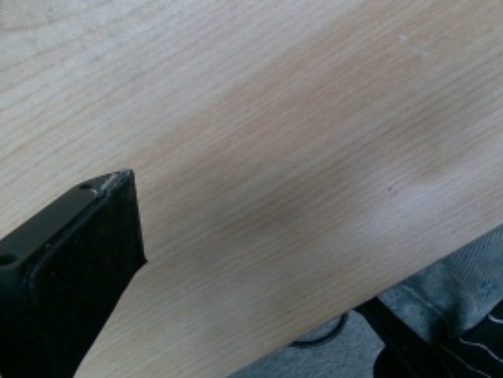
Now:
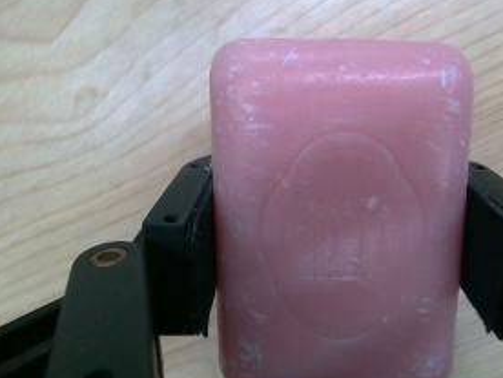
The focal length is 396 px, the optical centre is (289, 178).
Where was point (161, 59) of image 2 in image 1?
out of view
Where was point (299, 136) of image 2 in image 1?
out of view
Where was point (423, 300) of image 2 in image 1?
out of view
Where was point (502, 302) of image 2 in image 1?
on the gripper
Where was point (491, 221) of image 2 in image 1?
on the gripper
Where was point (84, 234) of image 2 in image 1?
out of view
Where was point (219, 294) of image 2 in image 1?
on the gripper
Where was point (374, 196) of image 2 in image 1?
out of view
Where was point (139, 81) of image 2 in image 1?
out of view
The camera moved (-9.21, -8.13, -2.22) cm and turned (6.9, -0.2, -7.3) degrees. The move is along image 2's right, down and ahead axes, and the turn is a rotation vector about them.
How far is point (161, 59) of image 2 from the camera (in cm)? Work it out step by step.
Same point in image 1: out of view, so can't triangulate
Depth by eye ≈ 12.3 cm
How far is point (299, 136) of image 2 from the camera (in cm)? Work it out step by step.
Same point in image 1: out of view, so can't triangulate
Depth by eye ≈ 7.8 cm
